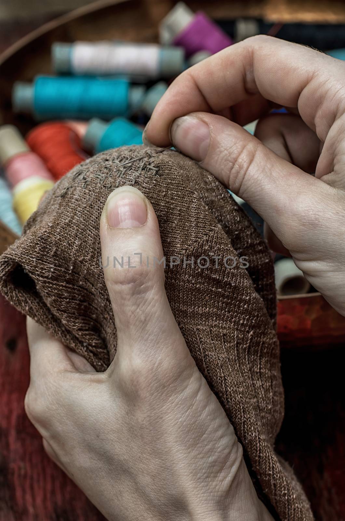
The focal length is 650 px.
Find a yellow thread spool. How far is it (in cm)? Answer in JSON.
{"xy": [29, 196], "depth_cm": 28.5}
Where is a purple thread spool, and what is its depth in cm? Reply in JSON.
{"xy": [202, 36], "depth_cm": 32.6}
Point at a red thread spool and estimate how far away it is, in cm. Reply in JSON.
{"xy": [57, 147], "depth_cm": 30.6}
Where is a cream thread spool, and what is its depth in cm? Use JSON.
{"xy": [290, 278], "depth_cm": 24.9}
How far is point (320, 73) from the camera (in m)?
0.197
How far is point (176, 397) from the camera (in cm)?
18.3
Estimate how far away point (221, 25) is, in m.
0.337
